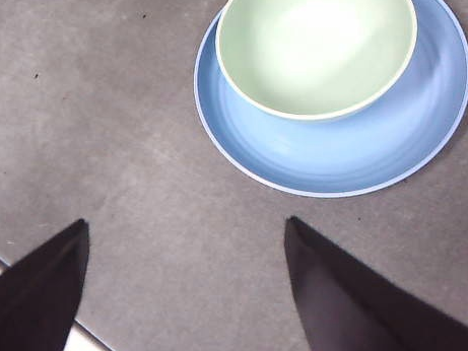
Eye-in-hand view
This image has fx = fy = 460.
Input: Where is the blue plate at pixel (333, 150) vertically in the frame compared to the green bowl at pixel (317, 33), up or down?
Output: Down
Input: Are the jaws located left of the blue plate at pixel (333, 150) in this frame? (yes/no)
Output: Yes
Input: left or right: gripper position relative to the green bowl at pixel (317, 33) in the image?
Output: Left
